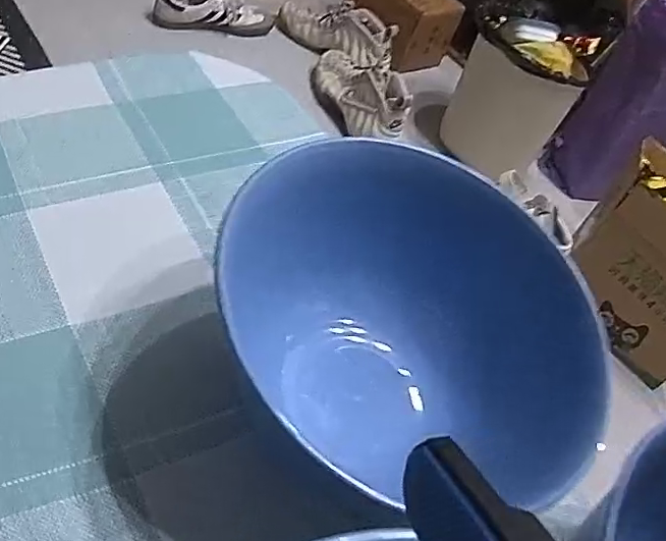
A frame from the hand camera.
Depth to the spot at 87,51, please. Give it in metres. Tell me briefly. The estimated depth of the spot at 87,51 from the camera is 1.363 m.
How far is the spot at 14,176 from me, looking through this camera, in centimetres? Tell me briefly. From the lens, the spot at 14,176 is about 35.0 cm away.
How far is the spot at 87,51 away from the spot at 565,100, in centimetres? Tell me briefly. distance from the spot at 87,51 to the spot at 565,100 is roughly 115.5 cm
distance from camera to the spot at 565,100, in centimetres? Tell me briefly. Looking through the camera, the spot at 565,100 is about 136.5 cm away.
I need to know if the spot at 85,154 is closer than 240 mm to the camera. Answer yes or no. no
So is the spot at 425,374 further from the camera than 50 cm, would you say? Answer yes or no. no
